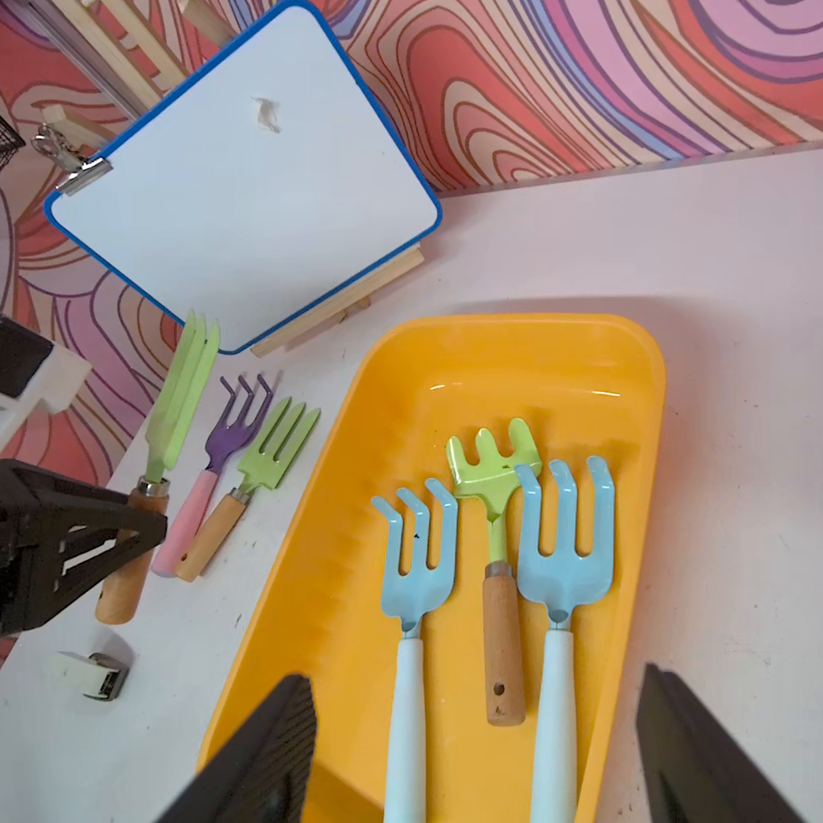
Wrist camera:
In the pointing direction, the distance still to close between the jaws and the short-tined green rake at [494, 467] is twenty-eight centimetres.
